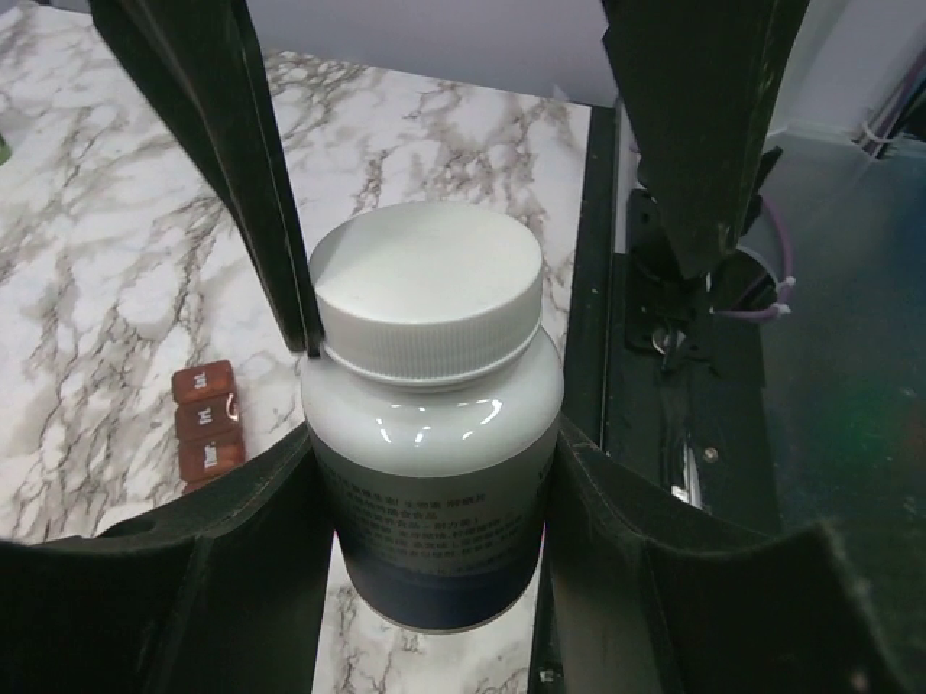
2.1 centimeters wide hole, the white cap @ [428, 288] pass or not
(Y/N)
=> N.
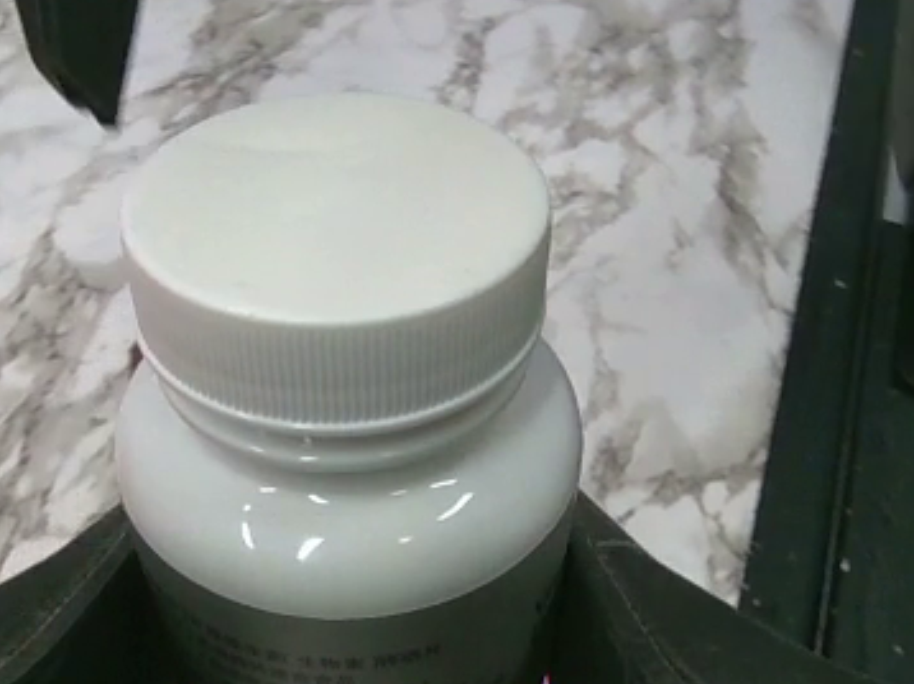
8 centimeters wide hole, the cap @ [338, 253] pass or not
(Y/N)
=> Y.
